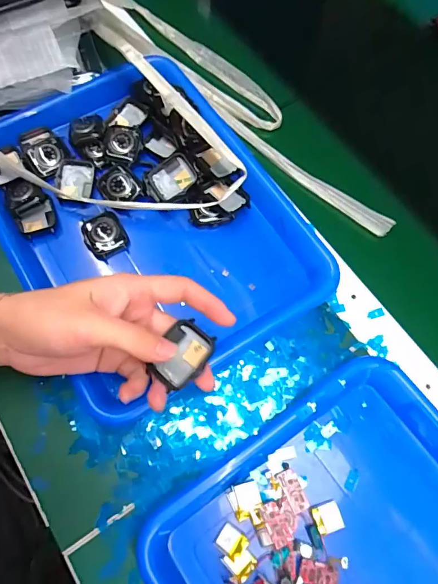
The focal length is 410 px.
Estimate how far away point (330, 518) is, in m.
0.305
